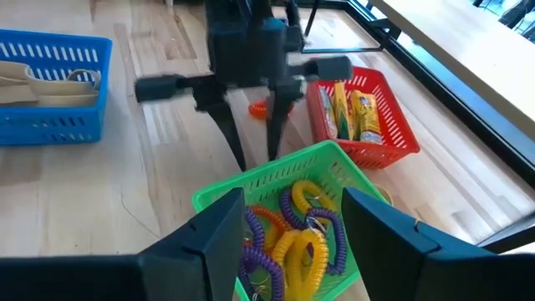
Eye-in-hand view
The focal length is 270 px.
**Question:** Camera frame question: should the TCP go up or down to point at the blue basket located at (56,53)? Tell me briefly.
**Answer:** In the picture, up.

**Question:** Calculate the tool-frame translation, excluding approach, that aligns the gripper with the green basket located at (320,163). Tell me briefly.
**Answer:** Go 0.039 m right and 0.056 m down.

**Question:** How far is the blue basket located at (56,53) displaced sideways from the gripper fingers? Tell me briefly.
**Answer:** Looks like 0.242 m left.

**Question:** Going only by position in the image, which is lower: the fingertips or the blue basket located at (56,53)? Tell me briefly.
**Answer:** The fingertips are lower in the image.

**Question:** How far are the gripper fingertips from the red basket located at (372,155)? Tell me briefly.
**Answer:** Approximately 0.229 m.

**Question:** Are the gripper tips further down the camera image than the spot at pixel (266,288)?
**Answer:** No.

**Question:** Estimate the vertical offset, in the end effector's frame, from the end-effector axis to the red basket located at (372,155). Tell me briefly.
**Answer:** Shift 0.060 m down.

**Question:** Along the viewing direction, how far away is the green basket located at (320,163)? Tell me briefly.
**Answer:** 0.283 m, roughly.

